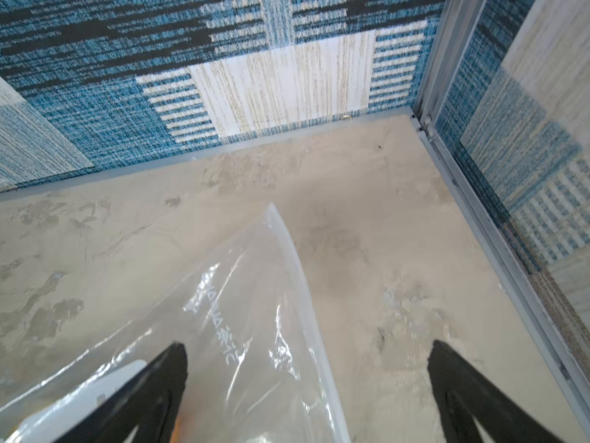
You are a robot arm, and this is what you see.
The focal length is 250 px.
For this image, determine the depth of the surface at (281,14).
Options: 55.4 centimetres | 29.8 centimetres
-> 29.8 centimetres
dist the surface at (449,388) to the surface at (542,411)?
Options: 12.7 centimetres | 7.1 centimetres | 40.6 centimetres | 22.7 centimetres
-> 22.7 centimetres
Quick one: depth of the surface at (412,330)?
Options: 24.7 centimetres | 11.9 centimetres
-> 24.7 centimetres
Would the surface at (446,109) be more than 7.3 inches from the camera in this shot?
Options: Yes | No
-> Yes
